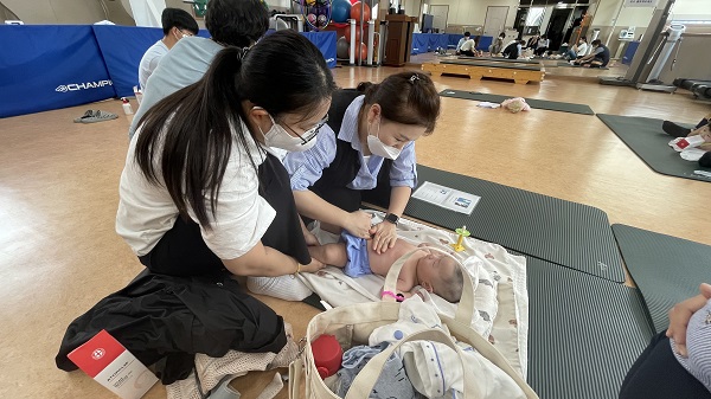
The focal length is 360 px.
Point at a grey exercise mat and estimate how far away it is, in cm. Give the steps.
Location: (529, 224)
Edge pixels: (417, 179), (619, 252)
Apparent size = sqrt((619 - 417)^2 + (252 - 179)^2) = 215 px
True size ≈ 85.4 cm
Depth = focal length * true size / apparent size = 360 * 85.4 / 215 = 143.0 cm
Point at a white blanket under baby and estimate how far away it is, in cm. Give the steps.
Location: (480, 265)
Edge pixels: (248, 282), (527, 301)
Apparent size = sqrt((527 - 248)^2 + (301 - 282)^2) = 280 px
True size ≈ 85.9 cm
Depth = focal length * true size / apparent size = 360 * 85.9 / 280 = 110.4 cm
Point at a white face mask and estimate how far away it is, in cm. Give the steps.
Location: (286, 137)
Edge pixels: (257, 127), (313, 146)
Apparent size = sqrt((313 - 257)^2 + (146 - 127)^2) = 59 px
True size ≈ 13.7 cm
Depth = focal length * true size / apparent size = 360 * 13.7 / 59 = 83.6 cm
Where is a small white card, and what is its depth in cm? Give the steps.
Location: (447, 198)
Edge pixels: (416, 190), (475, 205)
Apparent size = sqrt((475 - 416)^2 + (205 - 190)^2) = 61 px
True size ≈ 27.4 cm
Depth = focal length * true size / apparent size = 360 * 27.4 / 61 = 161.7 cm
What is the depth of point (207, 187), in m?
0.698
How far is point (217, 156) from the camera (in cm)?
68.8
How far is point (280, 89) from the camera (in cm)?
70.0
